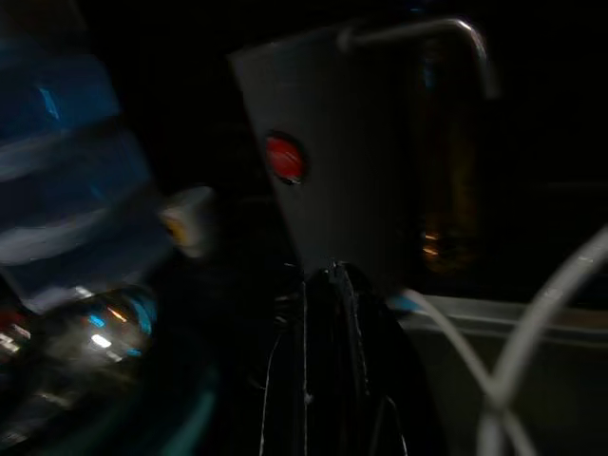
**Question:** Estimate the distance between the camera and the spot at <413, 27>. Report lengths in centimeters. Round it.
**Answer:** 25 centimeters.

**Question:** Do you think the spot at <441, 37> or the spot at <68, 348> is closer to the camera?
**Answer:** The spot at <441, 37>.

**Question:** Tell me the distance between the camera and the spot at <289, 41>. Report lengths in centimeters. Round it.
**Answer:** 24 centimeters.

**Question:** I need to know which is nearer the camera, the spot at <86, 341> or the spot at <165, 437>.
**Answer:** The spot at <165, 437>.

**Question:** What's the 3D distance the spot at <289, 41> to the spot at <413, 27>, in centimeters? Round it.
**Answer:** 8 centimeters.

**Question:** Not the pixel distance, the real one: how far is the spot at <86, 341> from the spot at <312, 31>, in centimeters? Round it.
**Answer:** 32 centimeters.

